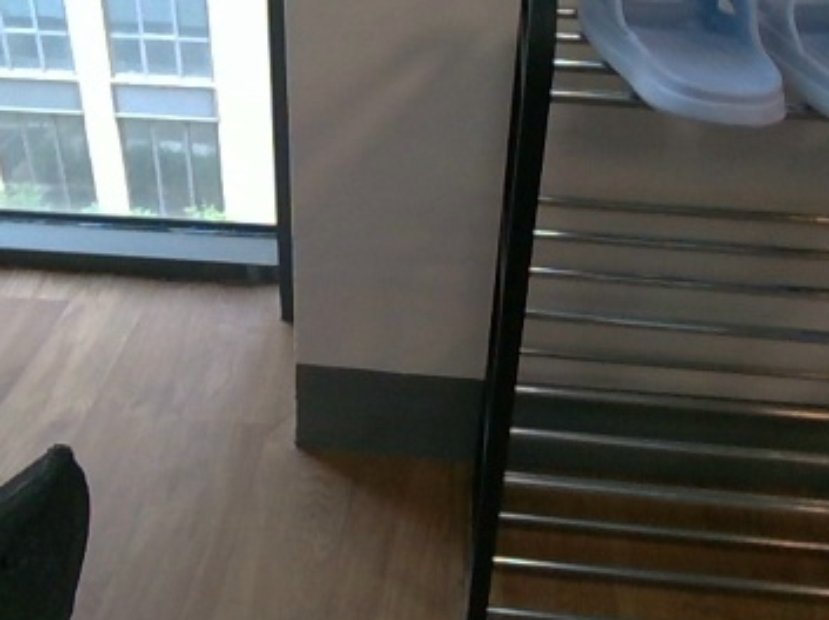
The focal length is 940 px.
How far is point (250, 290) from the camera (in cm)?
126.9
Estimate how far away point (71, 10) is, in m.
1.272
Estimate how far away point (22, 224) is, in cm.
139.2
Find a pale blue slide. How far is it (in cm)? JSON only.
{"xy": [670, 22], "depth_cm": 59.3}
